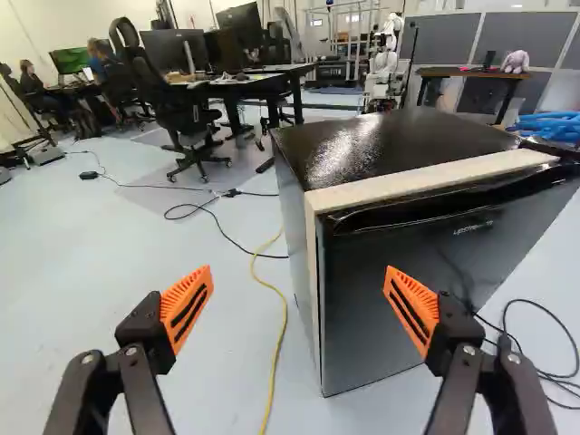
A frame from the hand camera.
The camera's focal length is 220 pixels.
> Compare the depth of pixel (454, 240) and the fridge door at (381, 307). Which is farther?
The fridge door at (381, 307) sits farther back.
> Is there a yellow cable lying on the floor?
Yes, a yellow cable runs along the floor.
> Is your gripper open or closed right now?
My gripper is open, with its two orange-tipped fingers spread apart.
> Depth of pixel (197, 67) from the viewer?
Approximately 6.9 feet.
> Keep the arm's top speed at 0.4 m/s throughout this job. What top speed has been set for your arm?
The arm's top speed is set to 0.4 m/s.
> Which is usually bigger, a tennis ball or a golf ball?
A tennis ball is usually bigger than a golf ball.
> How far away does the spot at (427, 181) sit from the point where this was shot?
1.0 feet.
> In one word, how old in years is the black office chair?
Unknown
